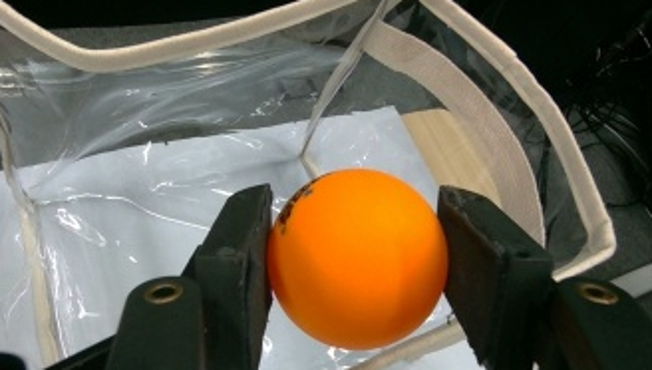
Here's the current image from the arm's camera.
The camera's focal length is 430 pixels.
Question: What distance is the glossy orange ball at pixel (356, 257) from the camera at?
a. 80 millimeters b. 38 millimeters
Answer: a

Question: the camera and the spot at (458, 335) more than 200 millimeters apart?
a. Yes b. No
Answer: b

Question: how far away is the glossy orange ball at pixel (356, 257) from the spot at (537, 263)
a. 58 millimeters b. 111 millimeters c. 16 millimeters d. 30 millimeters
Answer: d

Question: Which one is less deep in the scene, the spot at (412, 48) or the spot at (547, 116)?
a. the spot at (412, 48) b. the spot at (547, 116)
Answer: b

